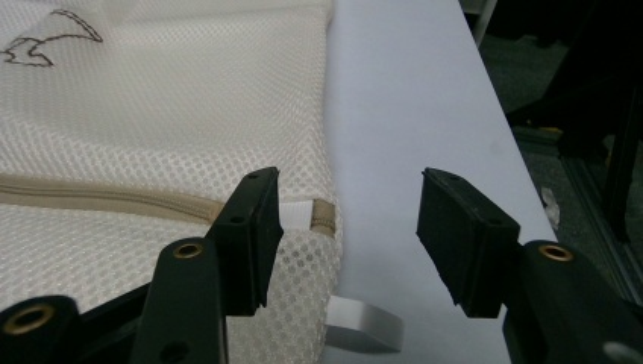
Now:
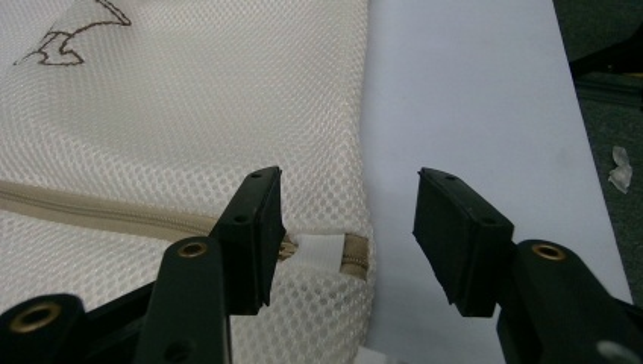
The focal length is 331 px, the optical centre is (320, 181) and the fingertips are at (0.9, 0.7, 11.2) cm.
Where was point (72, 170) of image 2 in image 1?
[38, 157]
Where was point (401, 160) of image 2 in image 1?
[359, 149]
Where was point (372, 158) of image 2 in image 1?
[334, 148]
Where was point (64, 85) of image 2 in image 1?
[31, 81]
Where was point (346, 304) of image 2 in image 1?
[317, 256]
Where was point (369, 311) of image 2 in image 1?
[338, 266]
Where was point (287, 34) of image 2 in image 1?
[254, 51]
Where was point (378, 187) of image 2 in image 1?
[340, 170]
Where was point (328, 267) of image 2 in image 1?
[298, 226]
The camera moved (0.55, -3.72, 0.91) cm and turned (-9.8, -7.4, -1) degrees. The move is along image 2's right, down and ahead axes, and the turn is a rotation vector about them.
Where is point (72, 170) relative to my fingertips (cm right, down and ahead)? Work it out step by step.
Match in image 1: (38, 157)
Lens distortion: small
With the camera's turn undone = (38, 157) rotated by (9.8, 7.4, 1) degrees = (99, 99)
Shift in y = 99 - 170 = -71 px
Pixels from centre = 99 - 181 = -82 px
Depth = (focal length × move down - pixels from centre × move ahead) / shift = (331 × (-3.72) - (-82) × 0.91) / (-71) = (-1231.32 - (-74.62)) / (-71) = -1156.7 / (-71) = 16.3 cm
Right of the camera ≈ -12.4 cm
Down from the camera ≈ -0.5 cm
From the fingertips = (right, down, depth) - fingertips = (-12.4, -0.5, 16.3) - (0.9, 0.7, 11.2) = (-13.3, -1.2, 5.1) cm
Is that point where the fingertips would close? no
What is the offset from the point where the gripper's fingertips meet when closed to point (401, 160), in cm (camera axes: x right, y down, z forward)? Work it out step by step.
Match in image 1: (359, 149)
Lens distortion: small
With the camera's turn undone = (359, 149) rotated by (9.8, 7.4, 1) degrees = (406, 90)
Shift in y = 90 - 160 = -70 px
Pixels from centre = 90 - 181 = -91 px
Depth = (focal length × move down - pixels from centre × move ahead) / shift = (331 × (-3.72) - (-91) × 0.91) / (-70) = (-1231.32 - (-82.81)) / (-70) = -1148.51 / (-70) = 16.4 cm
Right of the camera = (x - centre x) × depth / focal length = (401 - 320) × 16.4 / 331 = 4.0 cm
Down from the camera = (y - centre y) × depth / focal length = (160 - 181) × 16.4 / 331 = -1.0 cm
From the fingertips = (right, down, depth) - fingertips = (4.0, -1.0, 16.4) - (0.9, 0.7, 11.2) = (3.1, -1.7, 5.2) cm
Is that point where the fingertips would close? no
